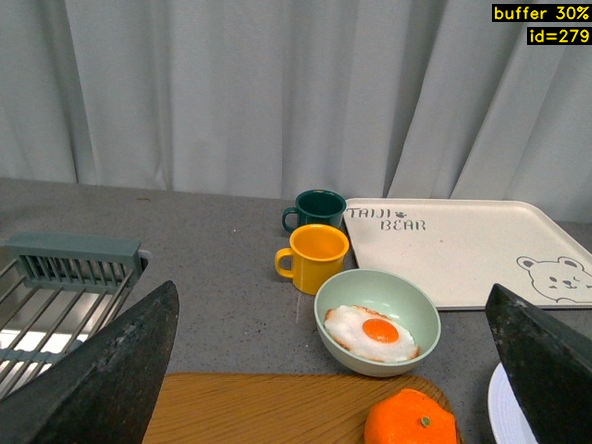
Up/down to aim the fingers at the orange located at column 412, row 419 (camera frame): down
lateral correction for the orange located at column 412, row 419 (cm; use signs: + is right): 8.2
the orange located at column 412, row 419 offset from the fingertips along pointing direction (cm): 9.4
